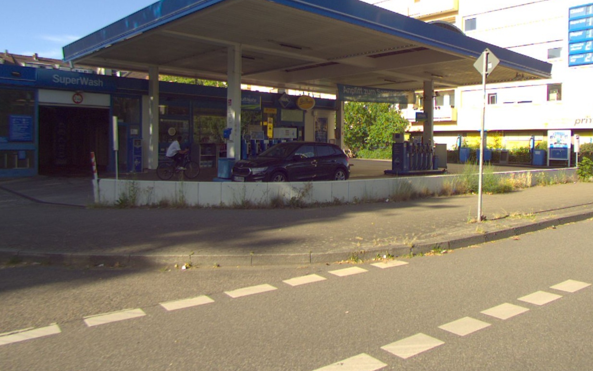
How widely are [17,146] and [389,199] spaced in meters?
14.2

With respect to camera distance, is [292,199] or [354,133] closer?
[292,199]

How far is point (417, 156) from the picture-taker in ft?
75.0

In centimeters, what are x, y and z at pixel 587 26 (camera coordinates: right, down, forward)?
(899, -471, 1417)

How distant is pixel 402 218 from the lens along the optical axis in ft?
30.0

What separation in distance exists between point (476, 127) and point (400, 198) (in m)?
30.2

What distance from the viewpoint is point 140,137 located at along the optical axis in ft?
68.0

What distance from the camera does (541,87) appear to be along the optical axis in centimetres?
3470

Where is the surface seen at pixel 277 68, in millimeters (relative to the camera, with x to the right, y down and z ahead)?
(-858, -5046, 21012)

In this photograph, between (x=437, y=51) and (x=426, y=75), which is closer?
(x=437, y=51)

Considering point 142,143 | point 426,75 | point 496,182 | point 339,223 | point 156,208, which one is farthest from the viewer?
point 426,75

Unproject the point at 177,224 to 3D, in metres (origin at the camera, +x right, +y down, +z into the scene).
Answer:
(-1.99, 0.62, 8.14)

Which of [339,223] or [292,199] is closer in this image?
[339,223]

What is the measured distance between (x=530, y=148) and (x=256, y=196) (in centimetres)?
2823

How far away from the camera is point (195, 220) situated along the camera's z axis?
8.61 m

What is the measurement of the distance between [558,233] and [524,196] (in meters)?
4.94

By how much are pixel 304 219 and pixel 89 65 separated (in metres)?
16.1

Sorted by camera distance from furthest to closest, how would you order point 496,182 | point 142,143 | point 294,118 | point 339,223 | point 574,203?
point 294,118
point 142,143
point 496,182
point 574,203
point 339,223

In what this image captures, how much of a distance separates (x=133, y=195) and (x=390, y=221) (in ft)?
19.0

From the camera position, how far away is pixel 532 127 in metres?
36.1

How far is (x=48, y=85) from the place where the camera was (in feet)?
60.2

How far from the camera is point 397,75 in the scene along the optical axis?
77.1 feet

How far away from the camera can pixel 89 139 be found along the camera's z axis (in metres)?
26.6
